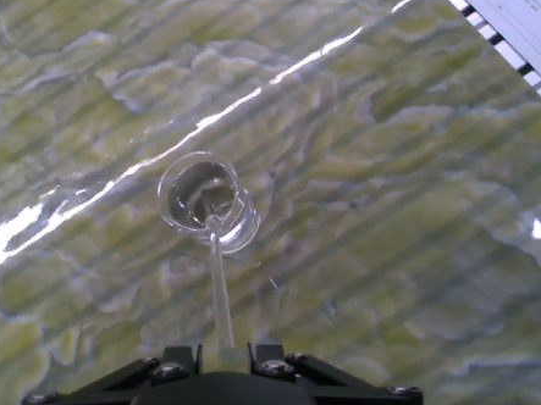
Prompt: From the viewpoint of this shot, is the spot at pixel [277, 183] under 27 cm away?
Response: No.

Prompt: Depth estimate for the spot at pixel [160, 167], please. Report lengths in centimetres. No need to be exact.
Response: 55 cm.

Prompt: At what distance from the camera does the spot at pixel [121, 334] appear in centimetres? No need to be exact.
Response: 51 cm.

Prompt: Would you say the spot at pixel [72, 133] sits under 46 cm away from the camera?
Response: No.

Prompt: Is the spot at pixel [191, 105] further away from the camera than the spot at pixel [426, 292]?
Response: Yes.

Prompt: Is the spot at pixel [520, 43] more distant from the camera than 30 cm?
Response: Yes.

